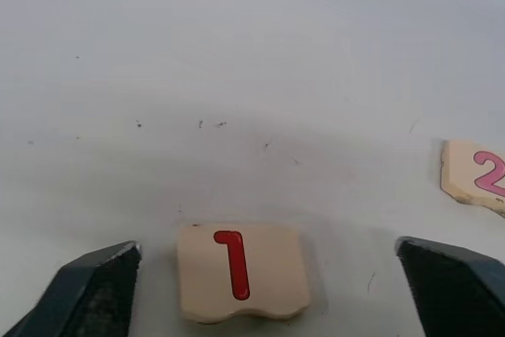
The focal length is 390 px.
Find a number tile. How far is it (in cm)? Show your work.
Position in the image: (239, 268)
Opposite edges: (179, 275), (304, 268)
Size in pixels = sqrt((304 - 179)^2 + (275 - 268)^2) = 125 px
Actual size ≈ 3.7 cm
Depth = focal length * actual size / size in pixels = 390 * 3.7 / 125 = 11.5 cm
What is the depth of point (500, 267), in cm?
7.2
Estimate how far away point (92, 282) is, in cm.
6.9
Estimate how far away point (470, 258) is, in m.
0.07
